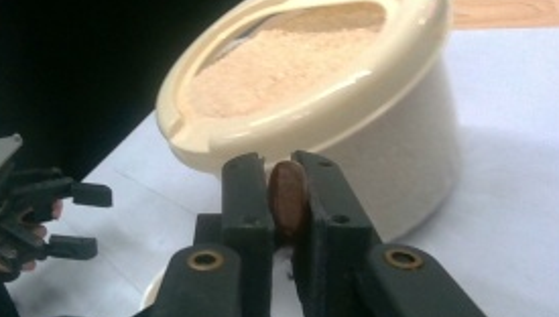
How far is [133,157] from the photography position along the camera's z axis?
0.598 meters

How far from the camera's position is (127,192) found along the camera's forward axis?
54.1cm

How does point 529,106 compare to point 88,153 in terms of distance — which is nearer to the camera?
point 529,106

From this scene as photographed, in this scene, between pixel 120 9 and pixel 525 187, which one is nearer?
pixel 525 187

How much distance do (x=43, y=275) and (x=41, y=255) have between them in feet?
0.525

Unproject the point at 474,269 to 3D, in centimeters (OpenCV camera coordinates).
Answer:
(12.0, 6.9, 28.6)

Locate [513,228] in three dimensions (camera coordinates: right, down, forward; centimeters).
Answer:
(14.7, 4.5, 29.4)

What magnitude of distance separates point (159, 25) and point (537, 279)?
1.240 metres

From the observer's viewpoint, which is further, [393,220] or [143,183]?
[143,183]

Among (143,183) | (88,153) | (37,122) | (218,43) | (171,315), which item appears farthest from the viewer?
(88,153)

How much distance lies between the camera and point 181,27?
135.0 cm

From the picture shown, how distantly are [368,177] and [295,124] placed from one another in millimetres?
65

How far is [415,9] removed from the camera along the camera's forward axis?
241 mm

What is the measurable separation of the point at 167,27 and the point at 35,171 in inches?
38.86

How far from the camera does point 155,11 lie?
4.193 ft

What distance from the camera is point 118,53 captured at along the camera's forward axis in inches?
48.58

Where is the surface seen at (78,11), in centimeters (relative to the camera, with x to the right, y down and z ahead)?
(-53.5, -39.2, 112.7)

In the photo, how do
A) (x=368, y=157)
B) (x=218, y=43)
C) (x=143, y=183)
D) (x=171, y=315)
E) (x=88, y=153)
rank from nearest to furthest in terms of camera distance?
(x=171, y=315)
(x=368, y=157)
(x=218, y=43)
(x=143, y=183)
(x=88, y=153)

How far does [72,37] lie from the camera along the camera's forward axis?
1.135 m

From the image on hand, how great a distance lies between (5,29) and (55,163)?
37.5 cm

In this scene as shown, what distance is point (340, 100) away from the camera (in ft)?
0.720

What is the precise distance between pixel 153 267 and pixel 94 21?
0.960m

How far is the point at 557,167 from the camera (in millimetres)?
310
